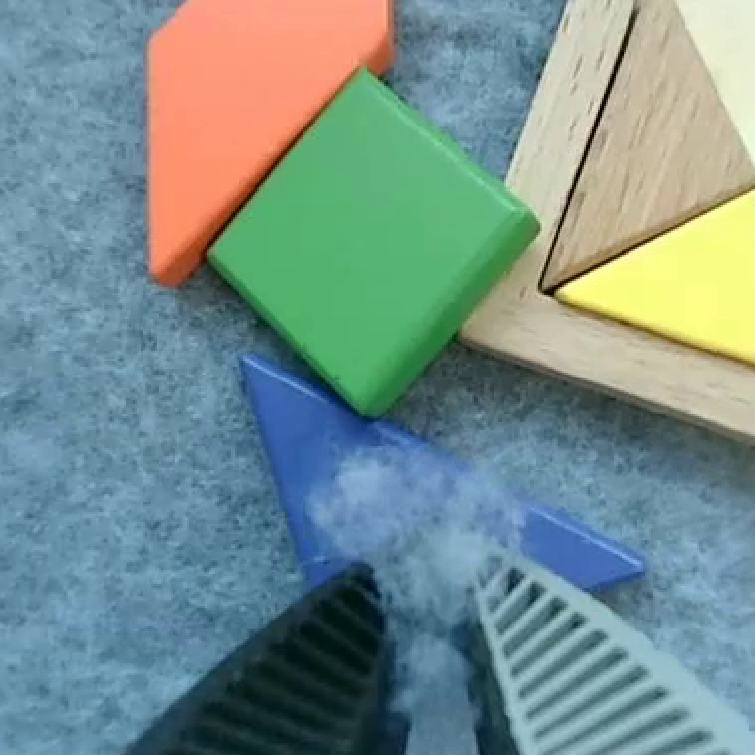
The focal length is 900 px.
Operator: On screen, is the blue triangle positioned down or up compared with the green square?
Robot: down
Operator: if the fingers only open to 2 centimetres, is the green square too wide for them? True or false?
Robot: true
